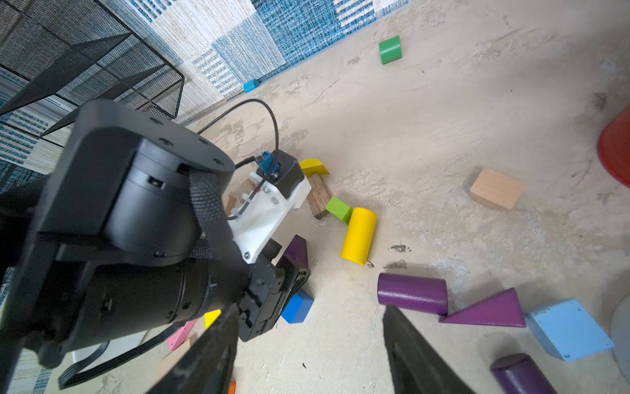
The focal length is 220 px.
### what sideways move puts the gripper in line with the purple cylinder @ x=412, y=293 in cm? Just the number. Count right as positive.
+9.4

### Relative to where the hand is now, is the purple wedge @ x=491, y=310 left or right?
right

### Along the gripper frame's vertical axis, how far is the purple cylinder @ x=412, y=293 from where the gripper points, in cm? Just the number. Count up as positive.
-8.2

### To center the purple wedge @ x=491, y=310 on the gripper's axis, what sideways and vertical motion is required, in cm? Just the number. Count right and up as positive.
+14.3, -6.8

